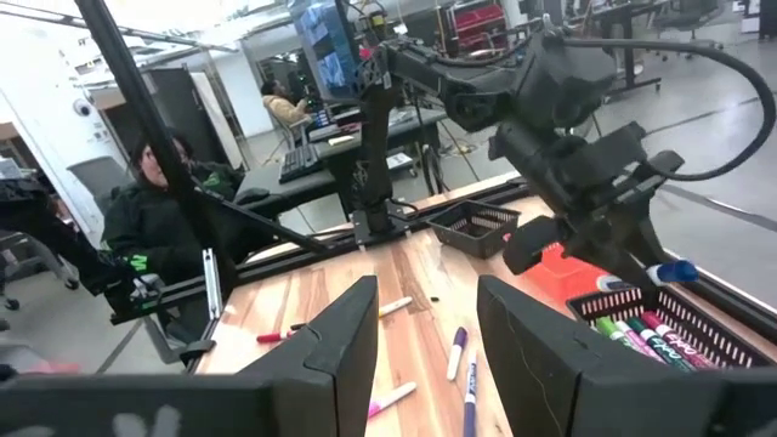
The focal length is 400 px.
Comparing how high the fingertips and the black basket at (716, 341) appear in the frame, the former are higher.
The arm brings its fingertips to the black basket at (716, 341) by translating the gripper 31.4 centimeters right, 19.4 centimeters down and 22.6 centimeters forward.
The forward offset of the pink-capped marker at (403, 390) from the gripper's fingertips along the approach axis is 28.2 centimeters.
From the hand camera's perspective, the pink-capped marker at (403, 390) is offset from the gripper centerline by 30.8 centimeters down.
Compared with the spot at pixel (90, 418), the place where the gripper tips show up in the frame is higher.
